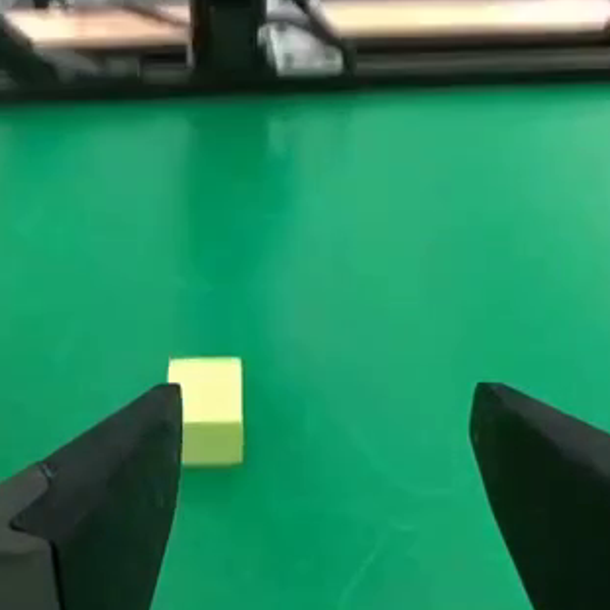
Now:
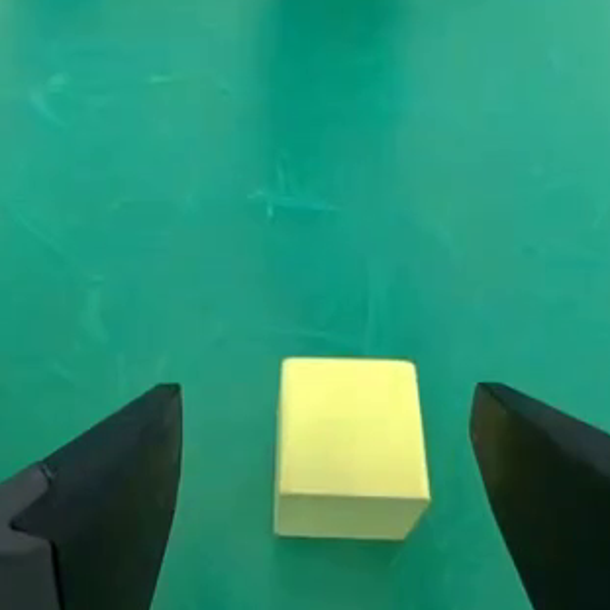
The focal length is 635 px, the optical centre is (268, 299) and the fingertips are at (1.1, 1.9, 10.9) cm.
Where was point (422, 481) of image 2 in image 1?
[238, 413]
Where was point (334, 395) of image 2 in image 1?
[195, 375]
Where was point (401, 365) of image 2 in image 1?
[232, 360]
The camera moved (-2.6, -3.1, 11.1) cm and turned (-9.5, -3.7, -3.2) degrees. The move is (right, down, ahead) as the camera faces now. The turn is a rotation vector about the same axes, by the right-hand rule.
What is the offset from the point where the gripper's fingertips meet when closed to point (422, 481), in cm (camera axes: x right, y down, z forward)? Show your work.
Same point in image 1: (238, 413)
Lens distortion: small
Corrected for the turn = (238, 413) rotated by (9.5, 3.7, 3.2) degrees = (276, 306)
Parallax in y = 306 − 481 = -175 px
Pixels from centre = 306 − 299 = 7 px
Depth = (focal length × move down − pixels from centre × move ahead) / parallax = (635 × (-3.1) − 7 × 11.1) / (-175) = (-1968.5 − 77.7) / (-175) = -2046.2 / (-175) = 11.7 cm
Right of the camera = (x − centre x) × depth / focal length = (422 − 268) × 11.7 / 635 = 2.8 cm
Down from the camera = (y − centre y) × depth / focal length = (481 − 299) × 11.7 / 635 = 3.4 cm
Offset = (right, down, depth) − fingertips = (2.8, 3.4, 11.7) − (1.1, 1.9, 10.9) = (1.7, 1.5, 0.8) cm
Between the fingers? maybe
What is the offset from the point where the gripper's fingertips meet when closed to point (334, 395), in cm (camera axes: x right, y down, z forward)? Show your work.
Same point in image 1: (195, 375)
Lens distortion: small
Corrected for the turn = (195, 375) rotated by (9.5, 3.7, 3.2) degrees = (236, 266)
Parallax in y = 266 − 395 = -129 px
Pixels from centre = 266 − 299 = -33 px
Depth = (focal length × move down − pixels from centre × move ahead) / parallax = (635 × (-3.1) − (-33) × 11.1) / (-129) = (-1968.5 − (-366.3)) / (-129) = -1602.2 / (-129) = 12.4 cm
Right of the camera = (x − centre x) × depth / focal length = (334 − 268) × 12.4 / 635 = 1.3 cm
Down from the camera = (y − centre y) × depth / focal length = (395 − 299) × 12.4 / 635 = 1.9 cm
Offset = (right, down, depth) − fingertips = (1.3, 1.9, 12.4) − (1.1, 1.9, 10.9) = (0.2, 0.0, 1.5) cm
Between the fingers? maybe
